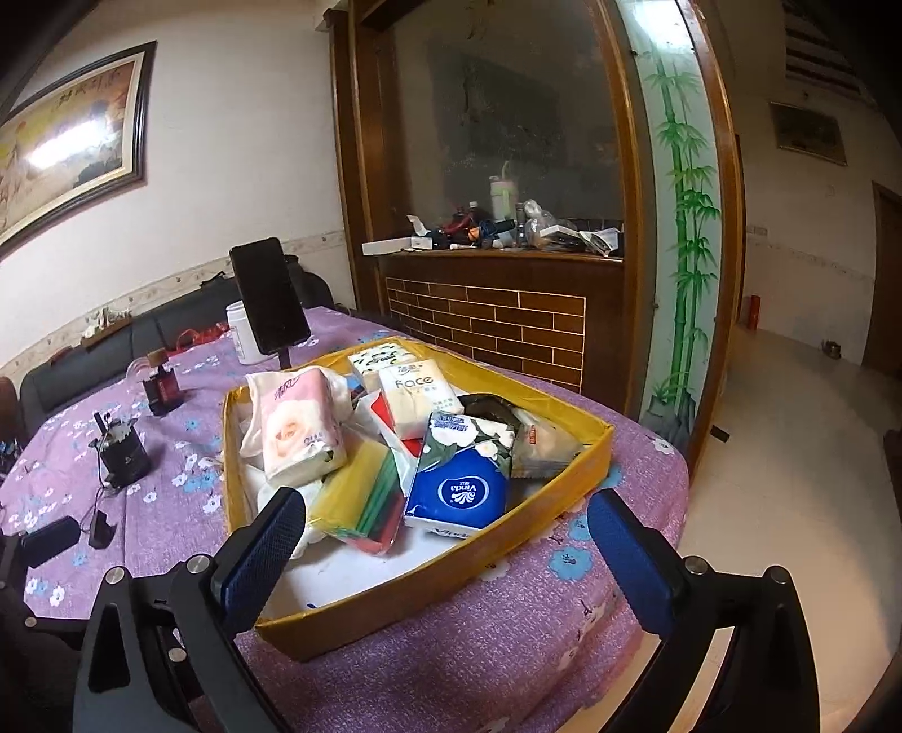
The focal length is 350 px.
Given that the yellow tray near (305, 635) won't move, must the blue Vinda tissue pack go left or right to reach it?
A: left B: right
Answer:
A: left
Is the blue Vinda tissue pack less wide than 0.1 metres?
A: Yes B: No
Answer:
A: Yes
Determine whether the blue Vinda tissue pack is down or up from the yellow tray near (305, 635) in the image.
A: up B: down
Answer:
A: up
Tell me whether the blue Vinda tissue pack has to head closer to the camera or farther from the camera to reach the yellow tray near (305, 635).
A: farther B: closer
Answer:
B: closer
